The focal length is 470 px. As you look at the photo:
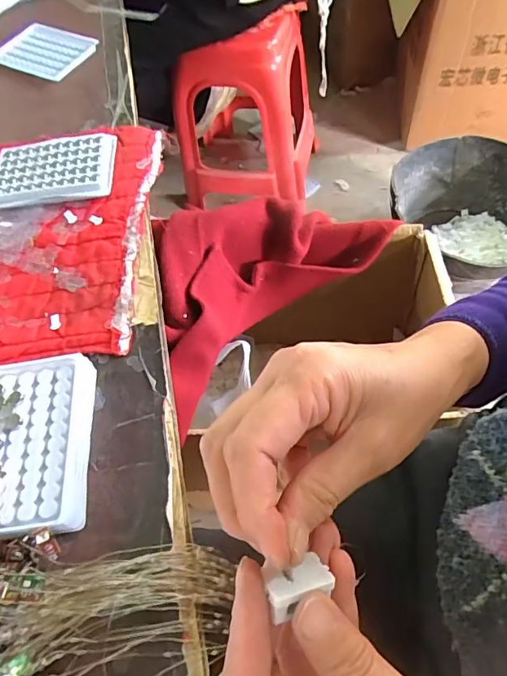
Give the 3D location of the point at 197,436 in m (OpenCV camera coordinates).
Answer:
(-0.070, 0.125, 0.584)

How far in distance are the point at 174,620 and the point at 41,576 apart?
0.086 m

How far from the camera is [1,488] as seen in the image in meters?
0.332

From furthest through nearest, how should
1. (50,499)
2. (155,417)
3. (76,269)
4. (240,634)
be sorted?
(76,269), (155,417), (50,499), (240,634)

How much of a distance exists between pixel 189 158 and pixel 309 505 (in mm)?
1374

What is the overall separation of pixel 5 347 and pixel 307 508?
34.5 cm

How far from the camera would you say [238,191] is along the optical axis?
4.672ft

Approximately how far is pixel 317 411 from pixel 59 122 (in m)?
0.584

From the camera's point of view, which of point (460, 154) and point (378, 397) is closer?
point (378, 397)

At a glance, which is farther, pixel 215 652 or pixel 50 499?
pixel 50 499

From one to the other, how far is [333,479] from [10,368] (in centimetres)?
30.4

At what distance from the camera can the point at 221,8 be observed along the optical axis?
1075 millimetres

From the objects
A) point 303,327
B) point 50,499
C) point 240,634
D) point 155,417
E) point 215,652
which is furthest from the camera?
point 303,327

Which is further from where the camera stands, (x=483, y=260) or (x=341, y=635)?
(x=483, y=260)

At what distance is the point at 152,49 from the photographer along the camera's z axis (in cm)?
113.0

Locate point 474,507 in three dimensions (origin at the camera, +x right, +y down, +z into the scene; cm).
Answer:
(17.3, 13.2, 35.4)

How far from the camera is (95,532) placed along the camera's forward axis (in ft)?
1.082

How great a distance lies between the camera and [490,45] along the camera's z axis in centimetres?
124.1

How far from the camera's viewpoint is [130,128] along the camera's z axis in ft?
1.854

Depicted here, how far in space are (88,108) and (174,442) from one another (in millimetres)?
466

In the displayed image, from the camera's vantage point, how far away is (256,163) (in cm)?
163.8

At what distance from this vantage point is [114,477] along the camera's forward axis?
0.354 metres

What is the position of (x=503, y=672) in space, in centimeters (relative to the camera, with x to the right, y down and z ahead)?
(16.4, 22.0, 29.4)
